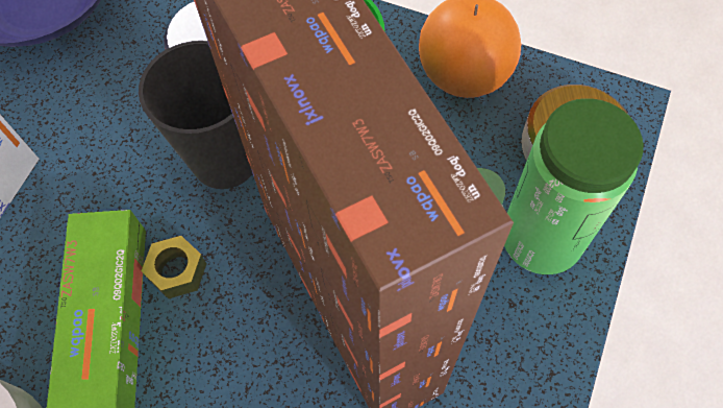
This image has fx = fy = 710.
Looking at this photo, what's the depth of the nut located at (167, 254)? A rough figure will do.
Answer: 0.55 m.
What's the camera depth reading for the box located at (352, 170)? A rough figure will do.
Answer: 0.25 m.
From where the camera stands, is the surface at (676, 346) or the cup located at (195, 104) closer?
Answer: The cup located at (195, 104).
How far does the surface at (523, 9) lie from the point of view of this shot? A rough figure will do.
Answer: 1.50 m.
